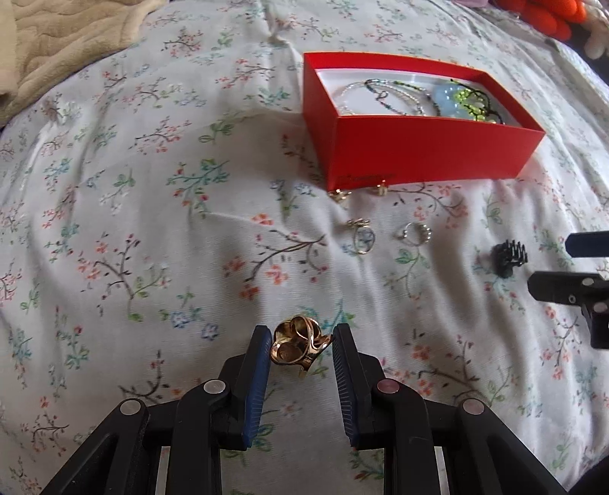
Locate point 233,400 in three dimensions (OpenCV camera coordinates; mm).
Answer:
(-21, 42, 72)

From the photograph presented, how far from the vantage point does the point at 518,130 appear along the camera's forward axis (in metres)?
0.14

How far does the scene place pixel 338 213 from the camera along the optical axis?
6.76 inches

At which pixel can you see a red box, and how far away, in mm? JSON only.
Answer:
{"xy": [418, 152], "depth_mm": 158}

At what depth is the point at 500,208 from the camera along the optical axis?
17.9cm

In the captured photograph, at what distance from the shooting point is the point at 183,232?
161 millimetres

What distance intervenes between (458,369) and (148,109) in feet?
1.08

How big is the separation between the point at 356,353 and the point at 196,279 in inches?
3.86

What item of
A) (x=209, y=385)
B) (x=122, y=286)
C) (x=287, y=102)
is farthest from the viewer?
(x=287, y=102)

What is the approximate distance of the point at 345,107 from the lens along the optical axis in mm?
167

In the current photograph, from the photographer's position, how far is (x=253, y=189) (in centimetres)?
17.2

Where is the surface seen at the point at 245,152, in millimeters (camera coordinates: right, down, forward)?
(-42, -73, 185)

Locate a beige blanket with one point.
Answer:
(57, 45)

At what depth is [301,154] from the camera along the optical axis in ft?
0.62

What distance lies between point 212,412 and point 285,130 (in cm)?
19.2

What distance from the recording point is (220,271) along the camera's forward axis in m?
0.15

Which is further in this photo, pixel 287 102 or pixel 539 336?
pixel 287 102

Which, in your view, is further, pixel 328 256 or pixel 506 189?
pixel 506 189

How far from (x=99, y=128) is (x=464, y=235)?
1.194 feet
